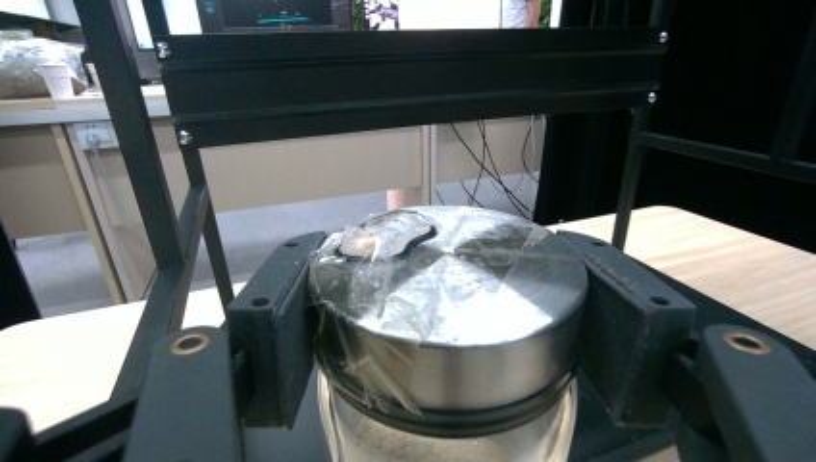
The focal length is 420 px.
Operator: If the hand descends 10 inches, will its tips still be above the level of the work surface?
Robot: No.
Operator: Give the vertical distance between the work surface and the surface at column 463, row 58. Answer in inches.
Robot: 8.3 inches.
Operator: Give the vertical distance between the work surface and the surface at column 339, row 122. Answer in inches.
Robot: 6.8 inches.
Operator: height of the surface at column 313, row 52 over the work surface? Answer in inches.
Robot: 8.6 inches.
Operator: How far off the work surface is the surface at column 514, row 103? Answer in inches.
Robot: 6.9 inches.
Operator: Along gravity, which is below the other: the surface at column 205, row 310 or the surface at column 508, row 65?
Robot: The surface at column 205, row 310.
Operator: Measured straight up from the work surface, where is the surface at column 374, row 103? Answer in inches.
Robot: 7.2 inches.
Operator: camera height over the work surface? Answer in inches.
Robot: 8.8 inches.
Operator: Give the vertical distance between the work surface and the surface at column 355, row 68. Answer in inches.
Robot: 8.2 inches.
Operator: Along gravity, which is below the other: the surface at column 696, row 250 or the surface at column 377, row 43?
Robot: The surface at column 696, row 250.
